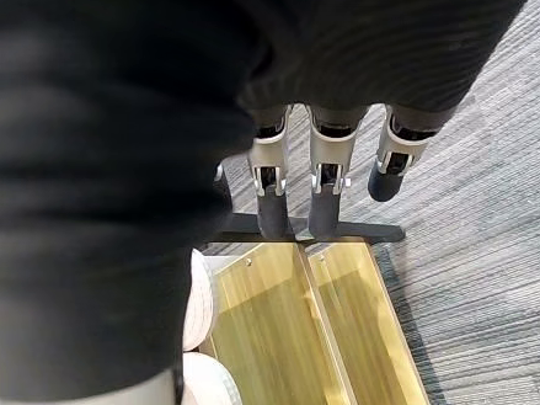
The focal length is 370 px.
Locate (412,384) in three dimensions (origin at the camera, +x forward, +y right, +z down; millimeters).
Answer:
(513, 213, 271)

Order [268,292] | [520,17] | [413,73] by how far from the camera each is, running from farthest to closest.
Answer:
[520,17], [268,292], [413,73]

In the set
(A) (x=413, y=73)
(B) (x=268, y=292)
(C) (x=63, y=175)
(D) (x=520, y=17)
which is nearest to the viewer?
(C) (x=63, y=175)

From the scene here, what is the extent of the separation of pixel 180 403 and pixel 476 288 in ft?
1.976

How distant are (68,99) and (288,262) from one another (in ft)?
1.433

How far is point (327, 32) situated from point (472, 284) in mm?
605

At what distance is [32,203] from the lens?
0.045 metres

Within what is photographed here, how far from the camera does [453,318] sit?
57.6cm

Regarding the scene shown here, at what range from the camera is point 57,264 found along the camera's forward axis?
47mm

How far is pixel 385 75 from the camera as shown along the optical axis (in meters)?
0.079

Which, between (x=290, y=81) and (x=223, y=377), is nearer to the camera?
(x=290, y=81)

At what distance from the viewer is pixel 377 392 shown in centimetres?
54.7

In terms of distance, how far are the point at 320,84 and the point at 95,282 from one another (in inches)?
2.28

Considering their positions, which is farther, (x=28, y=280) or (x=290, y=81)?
(x=290, y=81)

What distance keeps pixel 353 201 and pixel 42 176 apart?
2.333 ft

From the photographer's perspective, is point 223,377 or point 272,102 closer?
point 272,102

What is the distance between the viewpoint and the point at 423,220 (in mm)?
626

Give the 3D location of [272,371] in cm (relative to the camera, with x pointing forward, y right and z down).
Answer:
(42.7, 0.2, 20.2)

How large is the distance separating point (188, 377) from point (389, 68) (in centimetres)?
26.3

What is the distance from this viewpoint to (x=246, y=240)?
0.394 m

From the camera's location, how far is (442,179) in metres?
0.609

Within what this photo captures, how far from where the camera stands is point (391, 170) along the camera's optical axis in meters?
0.157

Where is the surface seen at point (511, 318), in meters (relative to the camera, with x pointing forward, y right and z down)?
(0.517, 0.363, 0.173)
